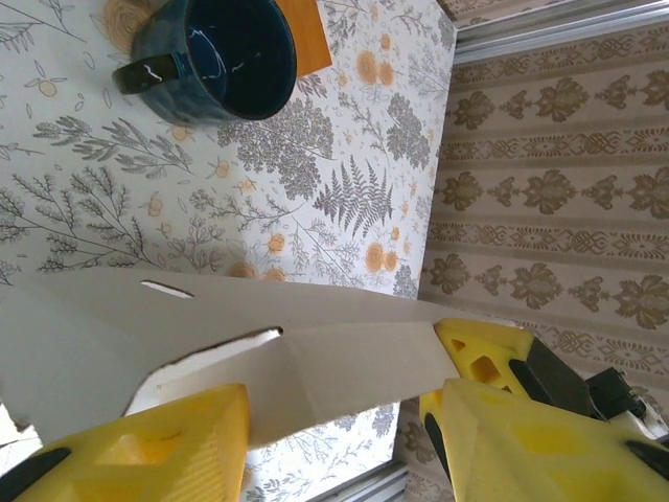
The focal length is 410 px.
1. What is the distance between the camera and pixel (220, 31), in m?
approx. 0.300 meters
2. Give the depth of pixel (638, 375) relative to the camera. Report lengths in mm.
approx. 500 millimeters
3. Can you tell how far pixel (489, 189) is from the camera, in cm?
approx. 65.8 centimeters
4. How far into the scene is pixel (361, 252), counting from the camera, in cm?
approx. 52.4 centimeters
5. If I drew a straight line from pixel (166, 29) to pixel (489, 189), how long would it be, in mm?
approx. 543 millimeters
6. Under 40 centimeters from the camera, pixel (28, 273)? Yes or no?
yes
